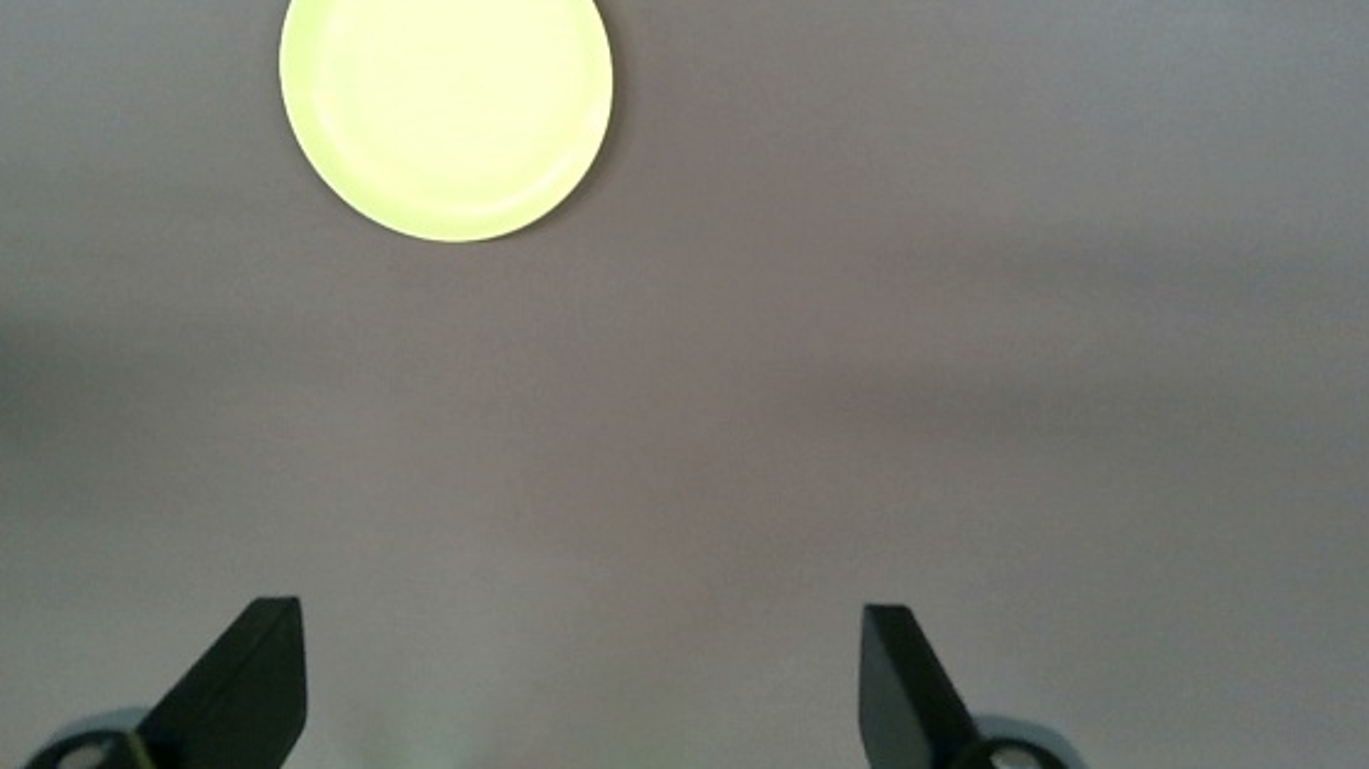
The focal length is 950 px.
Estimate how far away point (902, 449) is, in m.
0.609
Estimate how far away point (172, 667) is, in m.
0.661
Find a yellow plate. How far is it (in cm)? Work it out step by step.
Pixel: (449, 74)
Endpoints: (280, 72), (613, 72)
Span in pixels = 613 - 280 = 333 px
True span ≈ 18.7 cm
Depth = focal length × true span / span in pixels = 950 × 18.7 / 333 = 53.3 cm
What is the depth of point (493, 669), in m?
0.659
